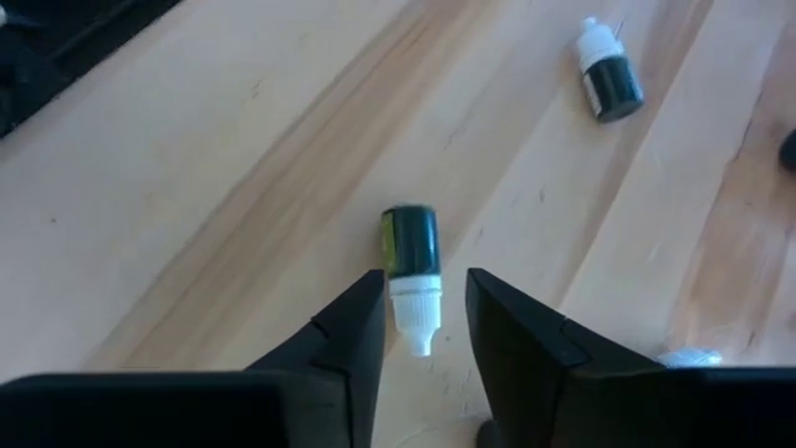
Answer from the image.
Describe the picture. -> A black gripper is over a light wooden surface, with a small dark bottle with a white cap near its fingers and a similar bottle farther off at the upper right.
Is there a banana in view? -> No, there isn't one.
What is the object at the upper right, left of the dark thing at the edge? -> A small dark bottle with a white cap.
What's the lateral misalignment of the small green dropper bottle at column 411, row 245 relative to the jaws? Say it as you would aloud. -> left by six millimetres
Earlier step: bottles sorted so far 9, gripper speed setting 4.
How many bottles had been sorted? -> 9 bottles
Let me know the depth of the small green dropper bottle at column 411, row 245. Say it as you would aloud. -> one hundred thirty millimetres
